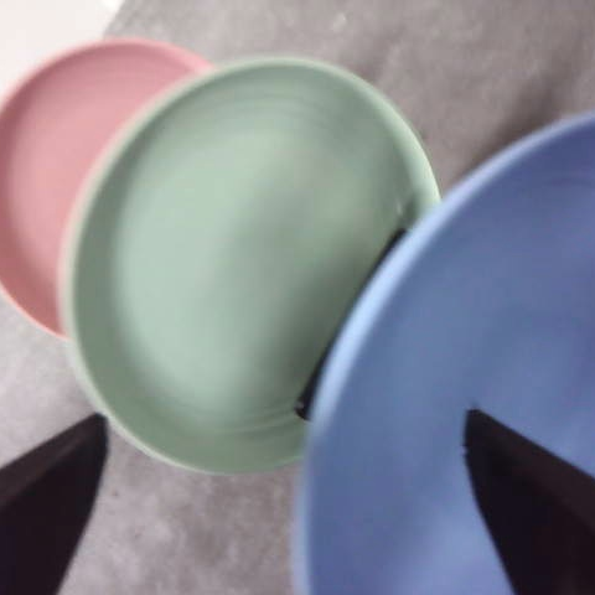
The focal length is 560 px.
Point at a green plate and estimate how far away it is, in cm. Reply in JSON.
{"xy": [242, 210], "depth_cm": 26.6}
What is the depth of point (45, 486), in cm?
9.6
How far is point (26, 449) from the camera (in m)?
0.53
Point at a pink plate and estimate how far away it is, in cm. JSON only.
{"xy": [48, 130], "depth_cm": 34.5}
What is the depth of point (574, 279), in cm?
17.9
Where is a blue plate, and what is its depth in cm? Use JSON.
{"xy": [520, 306], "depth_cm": 17.5}
